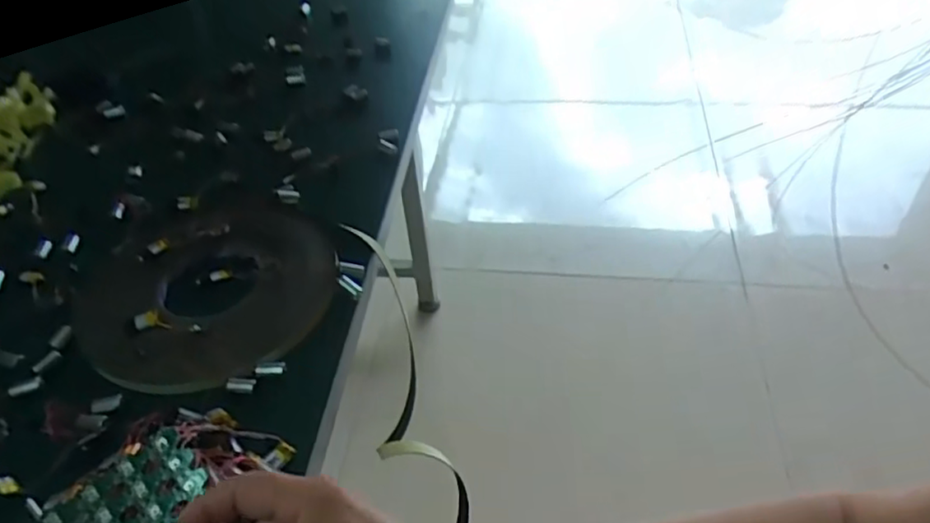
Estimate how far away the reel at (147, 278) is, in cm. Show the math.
Endpoints: (86, 356), (335, 246)
True size: about 21.2 cm
Apparent size = sqrt((335 - 86)^2 + (356 - 246)^2) = 272 px
Focal length: about 650 px
Distance from the camera = focal length * true size / apparent size = 650 * 21.2 / 272 = 50.7 cm
